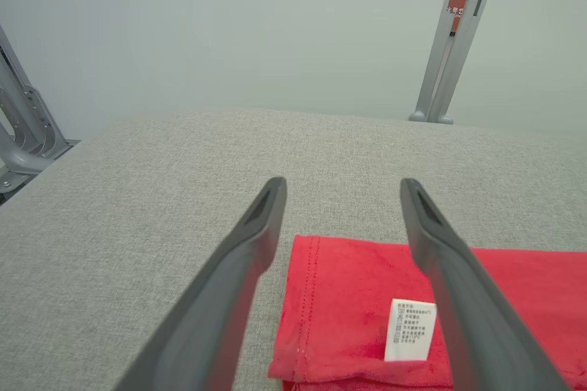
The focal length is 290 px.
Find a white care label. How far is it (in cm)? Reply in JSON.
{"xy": [411, 313], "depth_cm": 15.0}
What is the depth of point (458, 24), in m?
0.581
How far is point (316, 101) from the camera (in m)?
0.699
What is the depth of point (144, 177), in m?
0.270
